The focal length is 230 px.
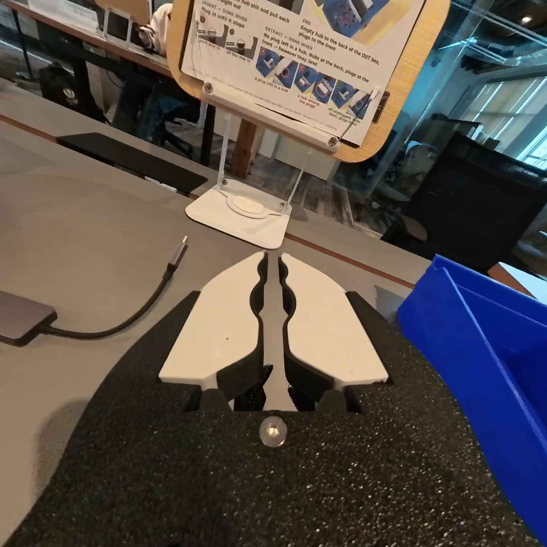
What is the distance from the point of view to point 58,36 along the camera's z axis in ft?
4.62

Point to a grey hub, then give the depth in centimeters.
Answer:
(20, 322), 17.2 centimeters

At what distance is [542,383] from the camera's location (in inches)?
12.03

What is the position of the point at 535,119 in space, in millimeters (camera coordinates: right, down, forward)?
(4432, -2603, 3887)

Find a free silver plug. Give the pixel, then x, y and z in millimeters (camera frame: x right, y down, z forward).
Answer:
[179,251], at (-116, -27, 282)

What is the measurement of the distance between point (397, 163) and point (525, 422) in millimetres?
3836

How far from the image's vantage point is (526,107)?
3973 millimetres

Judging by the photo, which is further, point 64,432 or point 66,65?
point 66,65

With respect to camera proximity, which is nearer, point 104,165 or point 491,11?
point 104,165

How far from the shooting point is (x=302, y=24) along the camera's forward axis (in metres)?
0.30

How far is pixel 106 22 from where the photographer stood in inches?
52.94

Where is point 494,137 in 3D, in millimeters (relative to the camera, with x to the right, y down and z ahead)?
(4039, -2485, 4201)

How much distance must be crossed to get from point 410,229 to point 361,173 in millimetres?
3550

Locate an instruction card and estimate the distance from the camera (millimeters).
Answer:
(296,59), 316 millimeters

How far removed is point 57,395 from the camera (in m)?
0.15

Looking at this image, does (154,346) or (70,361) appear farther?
(70,361)

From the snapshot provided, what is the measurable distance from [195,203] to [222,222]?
0.208 feet

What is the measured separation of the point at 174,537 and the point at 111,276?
25.8 cm

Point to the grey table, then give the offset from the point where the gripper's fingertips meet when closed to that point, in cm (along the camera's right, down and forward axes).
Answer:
(89, 236), offset (-21.6, -3.3, 12.6)

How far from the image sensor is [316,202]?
9.062 feet

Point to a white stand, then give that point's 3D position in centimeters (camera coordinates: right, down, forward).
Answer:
(240, 219), at (-6.0, -9.7, 40.9)

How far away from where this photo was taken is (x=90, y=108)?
6.267 ft
